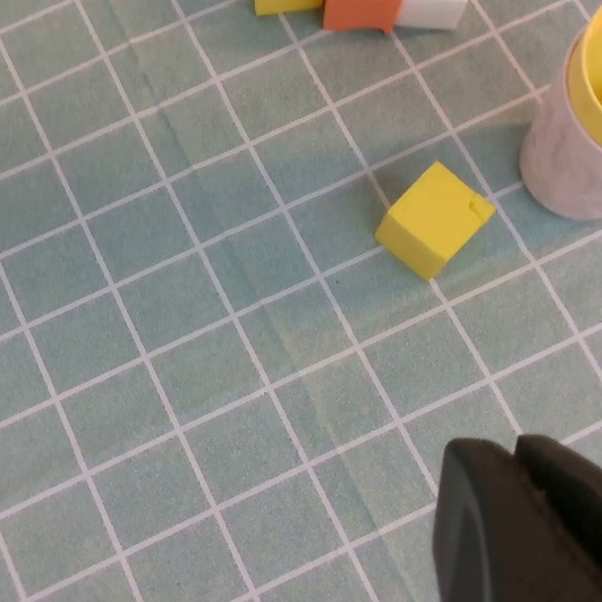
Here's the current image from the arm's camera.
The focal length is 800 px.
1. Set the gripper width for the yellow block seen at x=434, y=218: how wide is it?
1.8 inches
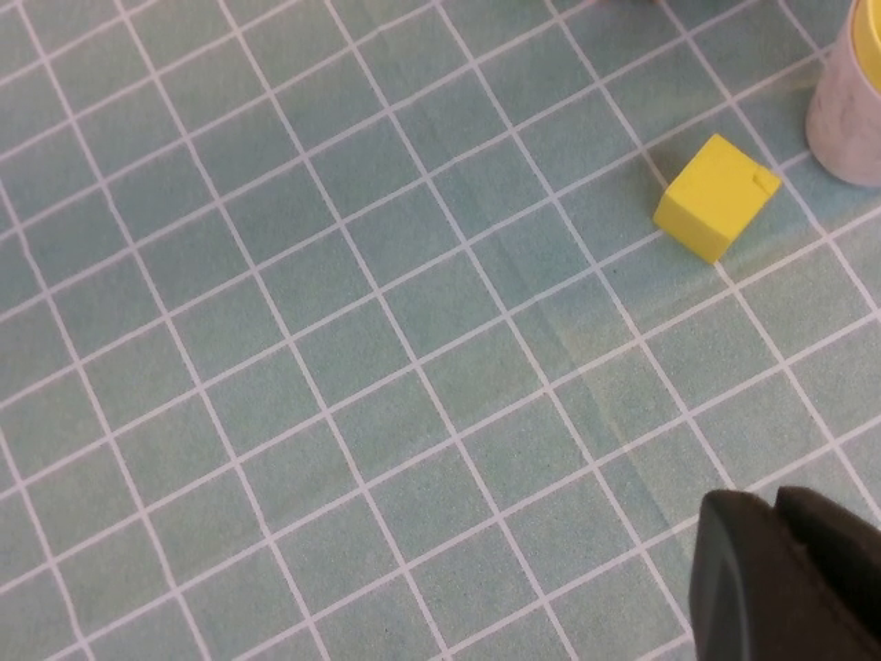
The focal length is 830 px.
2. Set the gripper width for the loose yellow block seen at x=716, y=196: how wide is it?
1.9 inches
